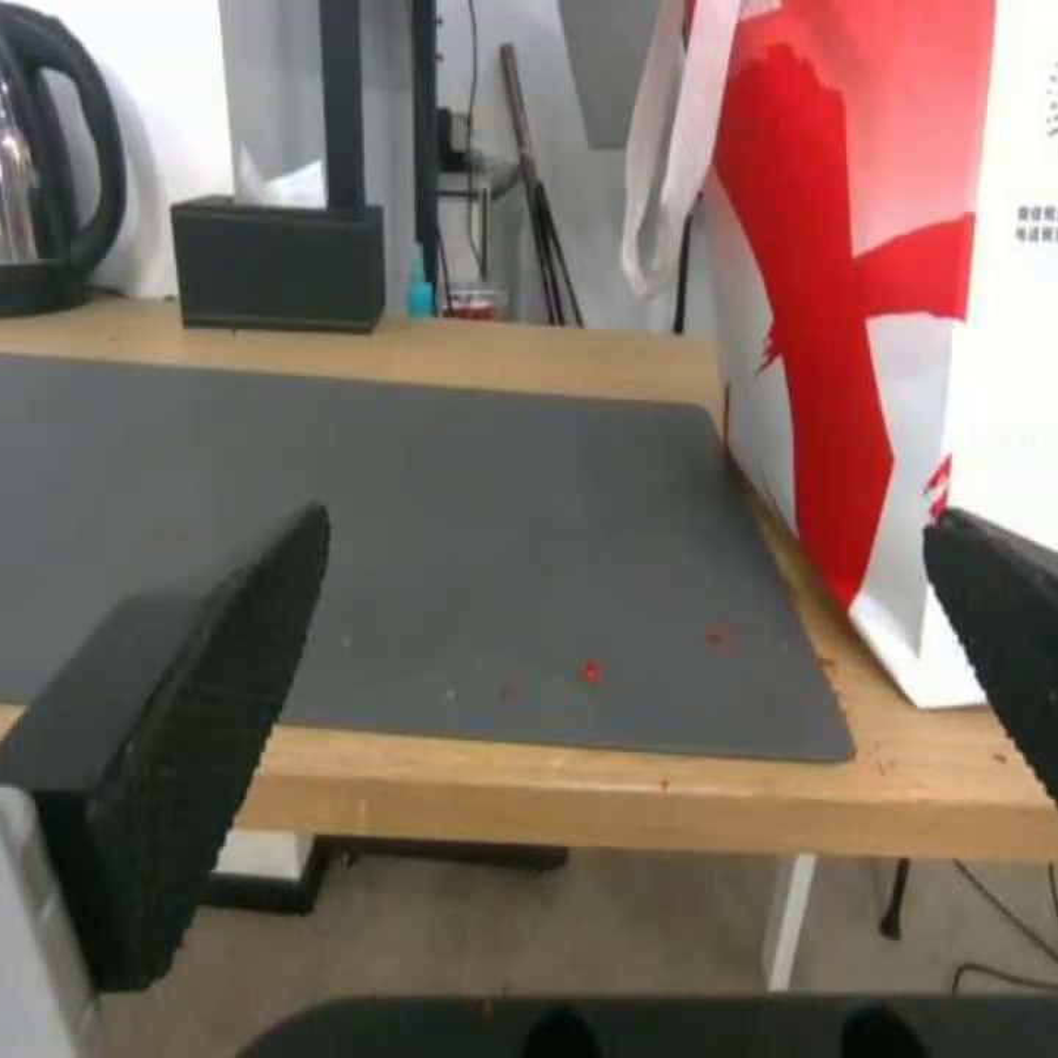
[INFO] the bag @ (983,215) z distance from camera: 28 cm
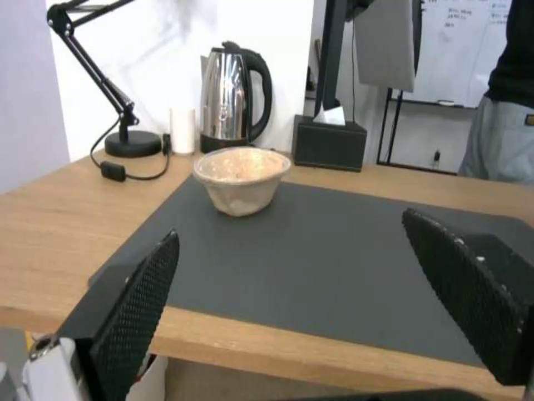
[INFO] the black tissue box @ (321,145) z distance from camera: 77 cm
